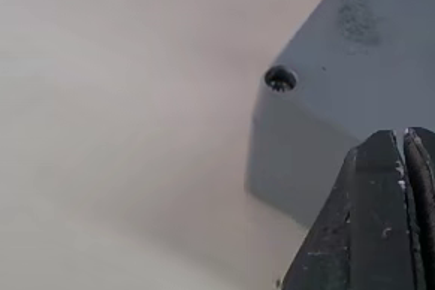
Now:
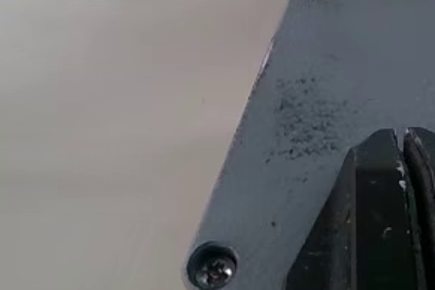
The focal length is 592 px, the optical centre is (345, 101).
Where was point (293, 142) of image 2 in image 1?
[347, 31]
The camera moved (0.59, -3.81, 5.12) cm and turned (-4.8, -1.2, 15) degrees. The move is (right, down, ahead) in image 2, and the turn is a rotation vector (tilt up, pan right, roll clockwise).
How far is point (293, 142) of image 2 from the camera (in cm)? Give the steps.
Match in image 1: (347, 31)
Lens distortion: small
With the camera's turn undone = (347, 31) rotated by (4.8, 1.2, -15) degrees = (334, -19)
Shift in y = -19 − 142 = -161 px
Pixels from centre = -19 − 101 = -120 px
Depth = (focal length × move down − pixels from centre × move ahead) ÷ shift = (592 × (-3.81) − (-120) × 5.12) ÷ (-161) = (-2255.52 − (-614.4)) ÷ (-161) = -1641.12 ÷ (-161) = 10.2 cm
